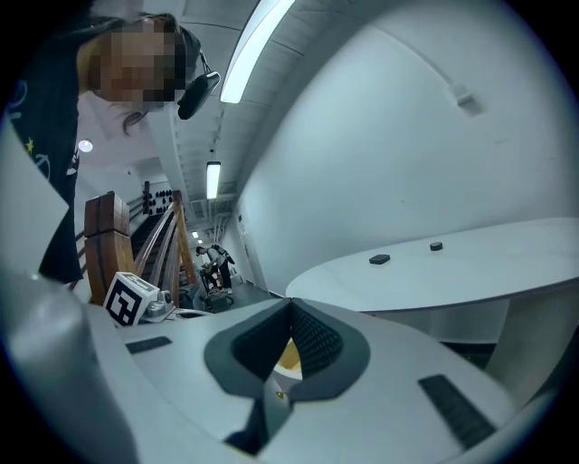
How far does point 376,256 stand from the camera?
1.751 ft

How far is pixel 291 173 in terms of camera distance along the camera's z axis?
1.36 metres

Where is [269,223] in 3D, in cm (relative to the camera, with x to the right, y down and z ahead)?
(-34.9, -11.2, 200.2)

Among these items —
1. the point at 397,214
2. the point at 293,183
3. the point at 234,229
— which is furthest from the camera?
the point at 234,229

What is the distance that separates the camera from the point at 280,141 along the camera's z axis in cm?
140.0

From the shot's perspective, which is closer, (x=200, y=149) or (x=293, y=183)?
(x=293, y=183)

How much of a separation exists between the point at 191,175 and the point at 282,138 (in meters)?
2.05

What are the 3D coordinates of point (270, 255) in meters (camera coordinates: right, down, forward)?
(-0.354, 0.391, 2.191)

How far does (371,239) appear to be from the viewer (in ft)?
2.68

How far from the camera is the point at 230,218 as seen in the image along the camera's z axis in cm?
415.5

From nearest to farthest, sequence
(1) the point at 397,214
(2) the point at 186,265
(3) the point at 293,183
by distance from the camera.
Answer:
(1) the point at 397,214 < (3) the point at 293,183 < (2) the point at 186,265

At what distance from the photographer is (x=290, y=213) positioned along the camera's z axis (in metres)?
1.52

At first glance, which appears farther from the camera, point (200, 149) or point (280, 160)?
point (200, 149)

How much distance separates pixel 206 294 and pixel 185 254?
3.514ft

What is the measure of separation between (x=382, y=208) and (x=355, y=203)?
0.18 metres

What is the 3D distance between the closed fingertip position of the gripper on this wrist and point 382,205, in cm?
83.8

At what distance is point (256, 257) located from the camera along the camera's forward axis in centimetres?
280.3

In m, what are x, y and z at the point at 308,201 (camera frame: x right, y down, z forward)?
(0.149, -0.270, 1.239)

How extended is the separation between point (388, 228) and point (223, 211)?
4.35 meters

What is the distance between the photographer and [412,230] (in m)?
0.60

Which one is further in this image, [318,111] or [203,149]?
[203,149]

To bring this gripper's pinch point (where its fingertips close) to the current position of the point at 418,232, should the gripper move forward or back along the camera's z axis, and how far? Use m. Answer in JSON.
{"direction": "forward", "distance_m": 0.467}

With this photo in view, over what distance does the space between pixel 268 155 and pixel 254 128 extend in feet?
1.89

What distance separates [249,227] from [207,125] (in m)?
1.97

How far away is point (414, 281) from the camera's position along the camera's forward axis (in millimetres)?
281

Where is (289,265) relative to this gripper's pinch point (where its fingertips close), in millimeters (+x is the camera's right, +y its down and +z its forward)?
(-42, 410, 1676)

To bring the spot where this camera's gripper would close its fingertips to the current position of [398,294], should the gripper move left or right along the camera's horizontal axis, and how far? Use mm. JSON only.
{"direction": "right", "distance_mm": 260}
